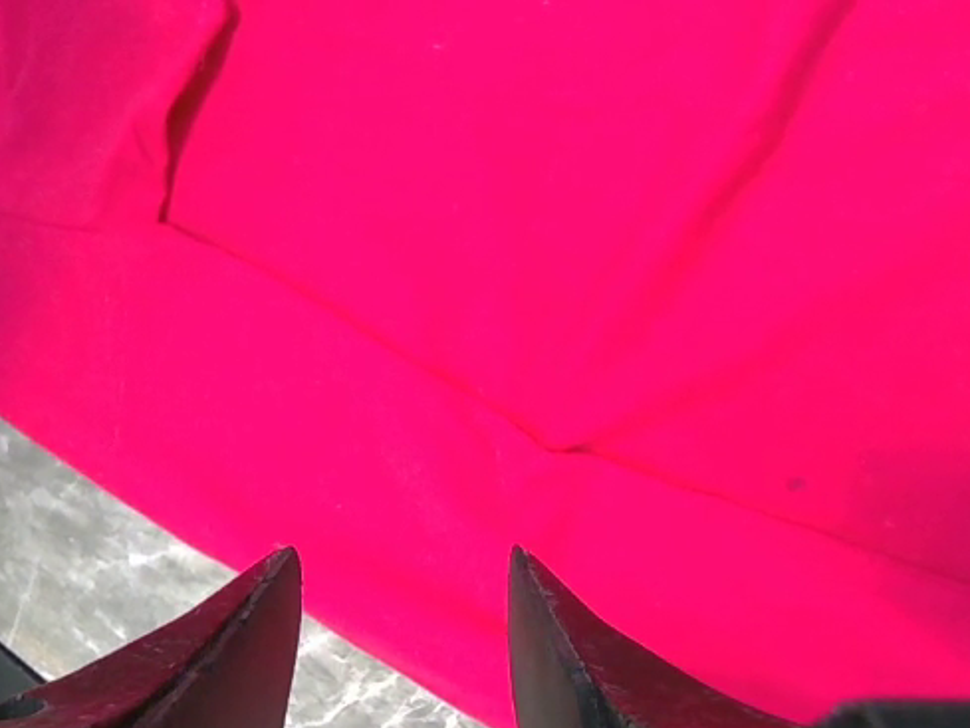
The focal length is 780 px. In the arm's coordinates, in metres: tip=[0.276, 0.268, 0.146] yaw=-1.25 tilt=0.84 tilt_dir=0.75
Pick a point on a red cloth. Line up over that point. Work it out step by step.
Red cloth: at (657, 296)
Where the gripper would land: (579, 481)
Error right in the image ≈ 0.025 m
Error up in the image ≈ 0.061 m
Image right, in the arm's axes = (cos(yaw), sin(yaw)) = (cos(-1.25), sin(-1.25)) = (0.315, -0.949)
Image up, in the arm's axes = (-sin(yaw), cos(yaw)) = (0.949, 0.315)
Move = error right · image right + error up · image up = 0.025 · (0.315, -0.949) + 0.061 · (0.949, 0.315) = (0.066, -0.005) m
New position = tip + move = (0.276, 0.268) + (0.066, -0.005) = (0.342, 0.263) m
Length of the move = √(0.066² + (-0.005)²) = 0.066 m
Lined up already (within 0.02 m)? 0.066 ≥ 0.02, so no
